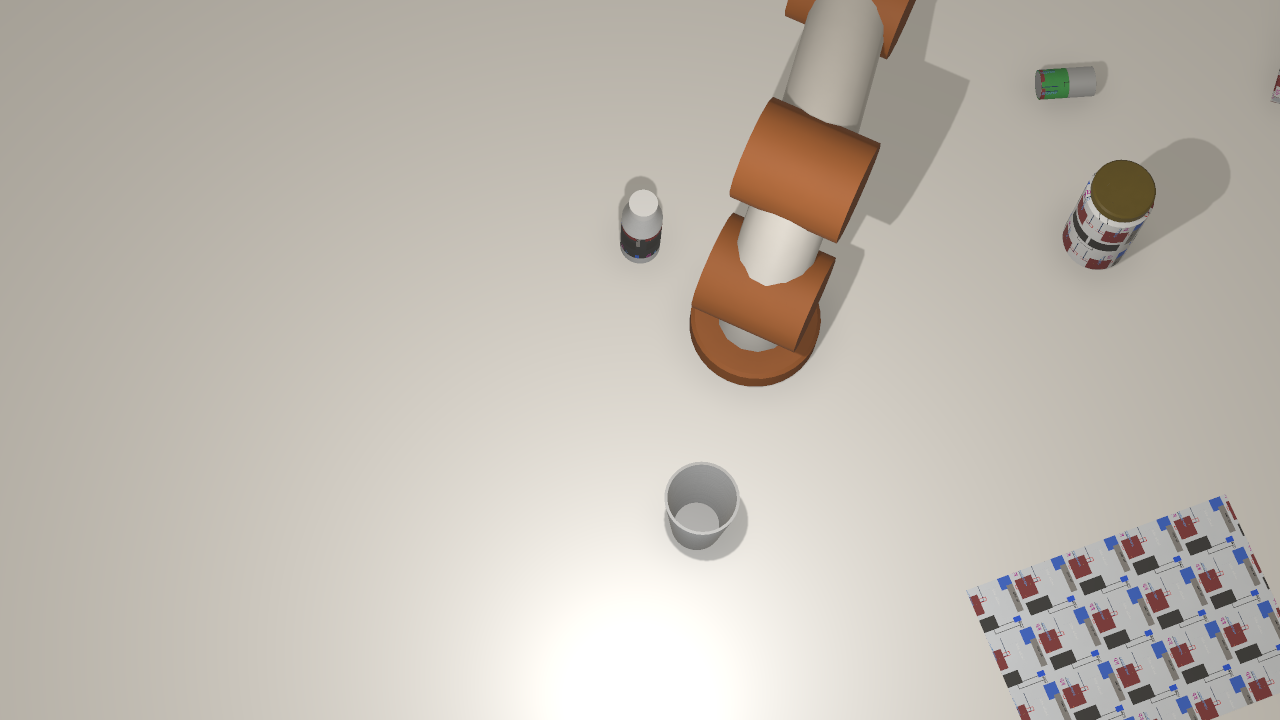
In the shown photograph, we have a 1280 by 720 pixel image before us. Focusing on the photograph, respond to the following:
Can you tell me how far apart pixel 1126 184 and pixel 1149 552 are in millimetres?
382

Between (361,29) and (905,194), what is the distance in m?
0.627

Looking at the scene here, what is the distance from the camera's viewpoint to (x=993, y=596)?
244.5 centimetres

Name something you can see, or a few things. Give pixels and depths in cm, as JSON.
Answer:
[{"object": "bottle", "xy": [641, 227], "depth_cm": 246.2}, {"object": "cup", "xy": [700, 504], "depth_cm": 246.3}]

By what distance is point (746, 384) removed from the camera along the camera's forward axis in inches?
98.43

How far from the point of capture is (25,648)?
2.397 metres

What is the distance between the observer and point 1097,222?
245.2cm

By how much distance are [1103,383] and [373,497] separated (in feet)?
2.560

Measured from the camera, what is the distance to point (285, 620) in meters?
2.414

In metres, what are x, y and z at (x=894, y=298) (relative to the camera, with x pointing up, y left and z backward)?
(0.066, -0.273, -2.546)

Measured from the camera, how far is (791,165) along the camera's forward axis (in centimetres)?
224.5

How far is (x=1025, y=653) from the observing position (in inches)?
95.54

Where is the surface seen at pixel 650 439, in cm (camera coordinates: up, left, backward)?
(-8.3, -1.1, -248.8)

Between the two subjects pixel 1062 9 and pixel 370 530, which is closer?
pixel 370 530

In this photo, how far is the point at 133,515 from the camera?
2.445 meters

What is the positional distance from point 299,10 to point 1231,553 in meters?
1.166

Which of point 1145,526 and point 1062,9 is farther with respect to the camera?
point 1062,9
